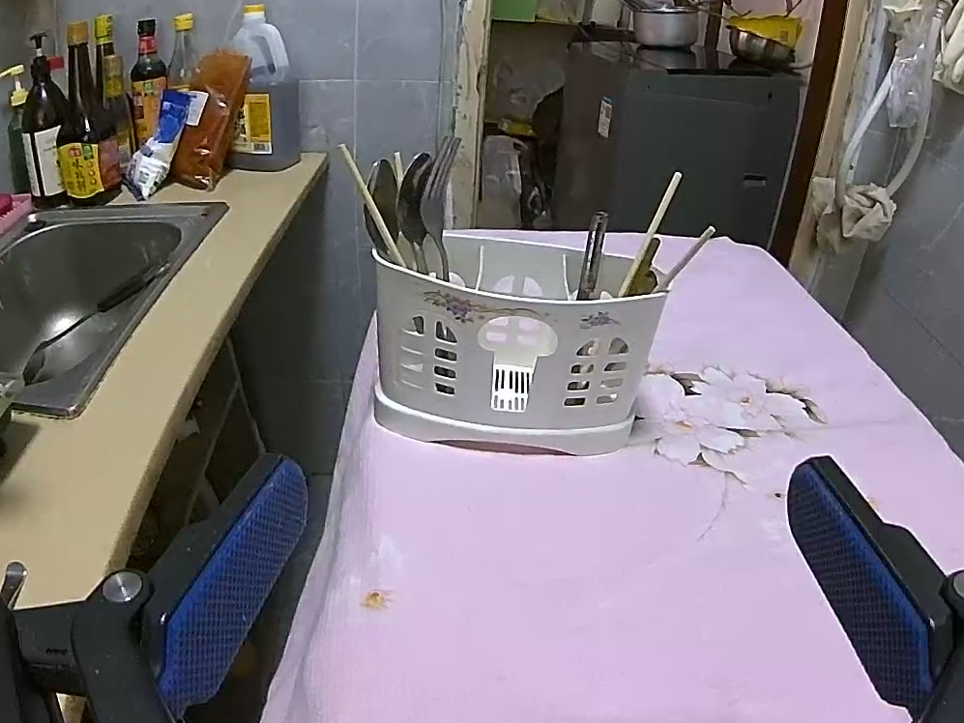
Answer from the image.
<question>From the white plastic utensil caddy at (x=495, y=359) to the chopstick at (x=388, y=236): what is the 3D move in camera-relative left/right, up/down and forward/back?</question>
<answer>6.5 cm left / 7.5 cm up / 1.0 cm back.</answer>
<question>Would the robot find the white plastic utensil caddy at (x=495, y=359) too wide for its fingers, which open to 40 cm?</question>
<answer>No.</answer>
